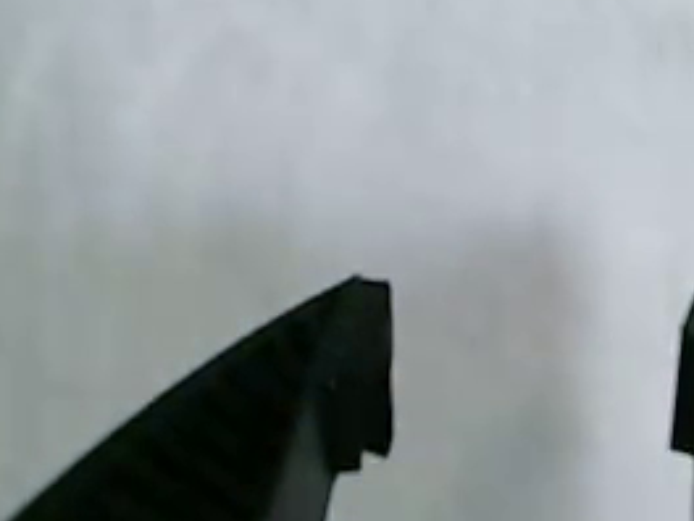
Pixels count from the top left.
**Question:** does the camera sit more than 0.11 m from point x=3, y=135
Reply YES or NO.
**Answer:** YES

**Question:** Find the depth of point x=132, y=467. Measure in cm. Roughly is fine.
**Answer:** 10 cm

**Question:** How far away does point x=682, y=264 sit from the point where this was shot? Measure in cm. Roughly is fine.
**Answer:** 14 cm

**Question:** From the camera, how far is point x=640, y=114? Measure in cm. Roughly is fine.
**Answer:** 15 cm

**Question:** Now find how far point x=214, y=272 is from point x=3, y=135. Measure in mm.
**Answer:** 36 mm

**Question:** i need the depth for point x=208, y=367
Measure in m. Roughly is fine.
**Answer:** 0.12 m

